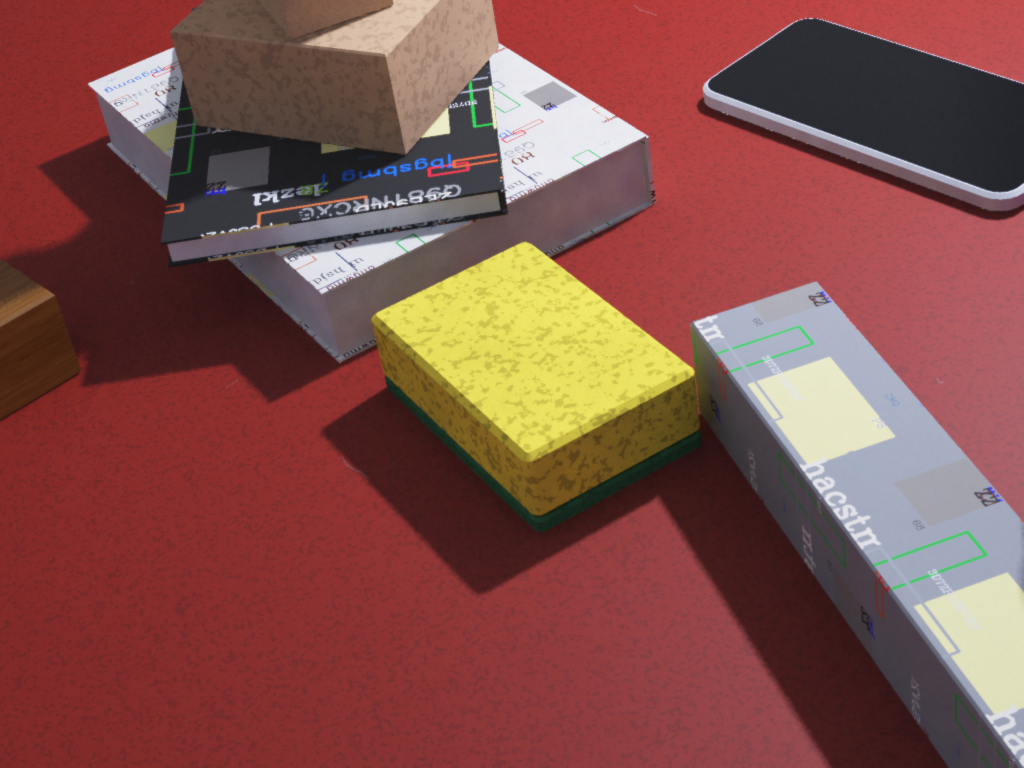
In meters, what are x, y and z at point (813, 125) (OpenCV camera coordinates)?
(0.116, -0.099, 0.748)

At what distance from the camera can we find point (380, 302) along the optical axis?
0.686 m

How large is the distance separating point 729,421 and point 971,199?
6.25 inches

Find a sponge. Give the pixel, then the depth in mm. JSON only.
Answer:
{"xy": [538, 384], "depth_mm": 609}

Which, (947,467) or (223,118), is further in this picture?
(223,118)

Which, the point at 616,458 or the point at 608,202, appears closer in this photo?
the point at 616,458

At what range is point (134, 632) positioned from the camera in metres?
0.594

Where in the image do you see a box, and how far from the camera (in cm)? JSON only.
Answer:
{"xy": [333, 70], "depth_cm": 69.8}

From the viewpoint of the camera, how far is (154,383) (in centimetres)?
69.2

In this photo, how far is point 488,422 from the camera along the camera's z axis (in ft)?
1.967

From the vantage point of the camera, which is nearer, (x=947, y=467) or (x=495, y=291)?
(x=947, y=467)

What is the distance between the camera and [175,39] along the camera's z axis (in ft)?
2.370

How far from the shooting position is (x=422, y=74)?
0.709 m

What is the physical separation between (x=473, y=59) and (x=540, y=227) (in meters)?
0.077

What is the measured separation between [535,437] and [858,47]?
0.931 ft

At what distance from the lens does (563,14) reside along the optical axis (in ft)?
2.831

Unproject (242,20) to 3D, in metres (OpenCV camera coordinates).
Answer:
(-0.099, -0.134, 0.718)

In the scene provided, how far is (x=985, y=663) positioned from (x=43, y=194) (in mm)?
470

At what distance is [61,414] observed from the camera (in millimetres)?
686
